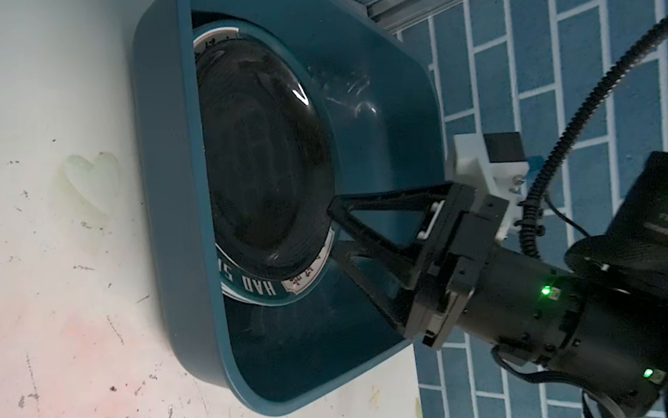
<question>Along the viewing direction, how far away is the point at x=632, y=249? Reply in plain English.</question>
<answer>Seen from the camera, the point at x=632, y=249 lies at a depth of 22 centimeters.</answer>
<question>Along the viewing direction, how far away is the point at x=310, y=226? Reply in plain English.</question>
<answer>Seen from the camera, the point at x=310, y=226 lies at a depth of 33 centimeters.</answer>
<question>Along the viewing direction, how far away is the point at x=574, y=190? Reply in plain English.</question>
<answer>Seen from the camera, the point at x=574, y=190 lies at a depth of 52 centimeters.</answer>
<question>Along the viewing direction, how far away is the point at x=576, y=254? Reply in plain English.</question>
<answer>Seen from the camera, the point at x=576, y=254 lies at a depth of 25 centimeters.</answer>
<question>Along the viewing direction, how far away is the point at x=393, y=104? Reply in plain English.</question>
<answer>Seen from the camera, the point at x=393, y=104 lies at a depth of 48 centimeters.</answer>
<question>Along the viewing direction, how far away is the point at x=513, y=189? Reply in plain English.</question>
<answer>Seen from the camera, the point at x=513, y=189 lies at a depth of 29 centimeters.</answer>
